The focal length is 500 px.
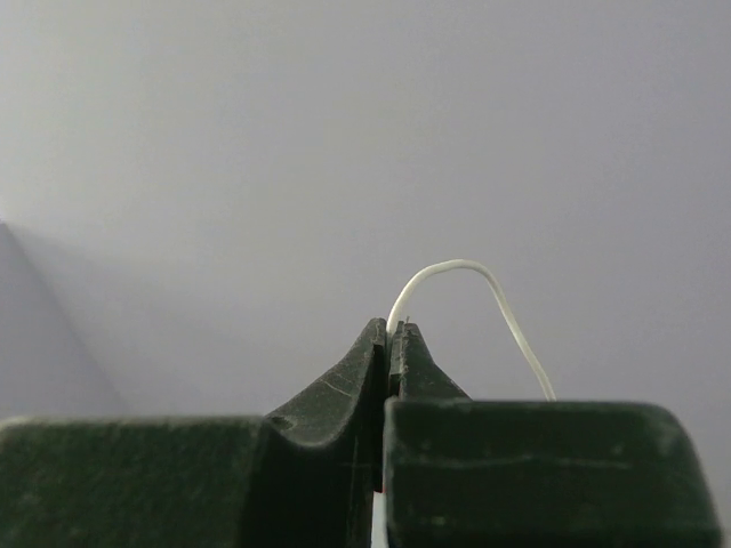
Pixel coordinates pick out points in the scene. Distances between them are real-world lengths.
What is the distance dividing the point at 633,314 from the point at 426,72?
1.304 feet

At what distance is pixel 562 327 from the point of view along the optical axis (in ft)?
2.104

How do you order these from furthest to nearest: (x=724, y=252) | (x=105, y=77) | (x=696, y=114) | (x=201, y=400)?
(x=201, y=400) → (x=105, y=77) → (x=724, y=252) → (x=696, y=114)

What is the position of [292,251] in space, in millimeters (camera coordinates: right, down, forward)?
(-105, -33, 748)

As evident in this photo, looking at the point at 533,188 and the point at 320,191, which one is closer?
the point at 533,188

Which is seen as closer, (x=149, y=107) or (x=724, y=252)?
(x=724, y=252)

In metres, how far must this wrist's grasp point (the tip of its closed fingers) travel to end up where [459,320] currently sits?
0.561

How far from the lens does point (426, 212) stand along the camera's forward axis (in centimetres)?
65.2

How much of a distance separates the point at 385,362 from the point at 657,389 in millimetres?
655

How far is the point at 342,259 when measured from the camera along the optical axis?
72.4cm

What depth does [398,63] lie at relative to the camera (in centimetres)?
59.1

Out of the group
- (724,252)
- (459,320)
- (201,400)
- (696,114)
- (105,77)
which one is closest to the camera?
(696,114)

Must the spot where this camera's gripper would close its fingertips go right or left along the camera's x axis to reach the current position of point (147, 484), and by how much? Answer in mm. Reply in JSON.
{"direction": "left", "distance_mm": 23}

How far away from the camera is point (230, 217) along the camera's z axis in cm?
76.4

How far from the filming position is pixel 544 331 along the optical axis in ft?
2.141

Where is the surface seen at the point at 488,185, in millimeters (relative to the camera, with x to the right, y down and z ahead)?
(155, -111, 609)

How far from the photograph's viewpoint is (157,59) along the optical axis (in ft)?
2.300

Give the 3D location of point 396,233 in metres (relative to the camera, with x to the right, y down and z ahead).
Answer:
(0.044, -0.055, 0.678)

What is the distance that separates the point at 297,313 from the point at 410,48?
16.55 inches

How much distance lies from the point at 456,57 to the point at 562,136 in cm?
15.4

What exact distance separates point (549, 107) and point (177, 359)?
743 mm

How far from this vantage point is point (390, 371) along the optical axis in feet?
0.339

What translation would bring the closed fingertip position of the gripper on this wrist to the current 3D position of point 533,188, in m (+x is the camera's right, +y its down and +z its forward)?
(0.198, -0.122, 0.441)

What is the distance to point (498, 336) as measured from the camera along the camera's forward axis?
2.236 feet

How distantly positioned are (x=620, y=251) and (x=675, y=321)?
11.6 cm

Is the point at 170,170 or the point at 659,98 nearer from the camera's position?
the point at 659,98

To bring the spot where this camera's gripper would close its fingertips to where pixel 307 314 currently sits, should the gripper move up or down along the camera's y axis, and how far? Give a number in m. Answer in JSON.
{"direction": "down", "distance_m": 0.045}
